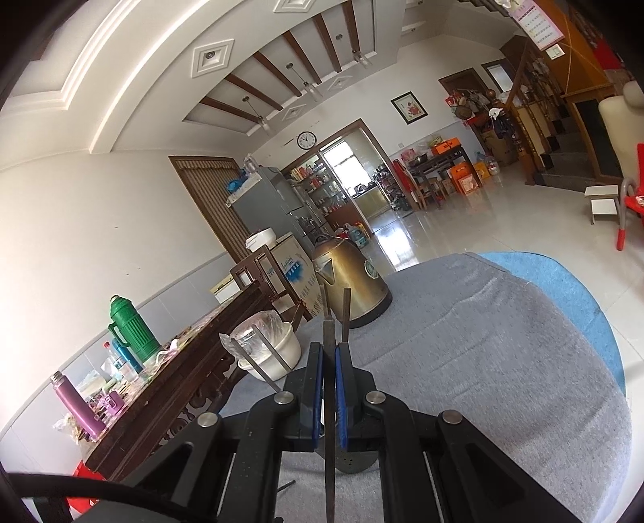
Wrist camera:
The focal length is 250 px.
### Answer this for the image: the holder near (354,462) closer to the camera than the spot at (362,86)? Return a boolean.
True

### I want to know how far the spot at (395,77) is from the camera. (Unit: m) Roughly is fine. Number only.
2.88

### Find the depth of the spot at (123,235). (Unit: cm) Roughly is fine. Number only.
130

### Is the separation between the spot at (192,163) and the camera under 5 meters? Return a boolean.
True

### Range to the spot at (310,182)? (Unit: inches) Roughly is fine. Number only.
156

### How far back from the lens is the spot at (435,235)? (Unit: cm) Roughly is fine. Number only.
232

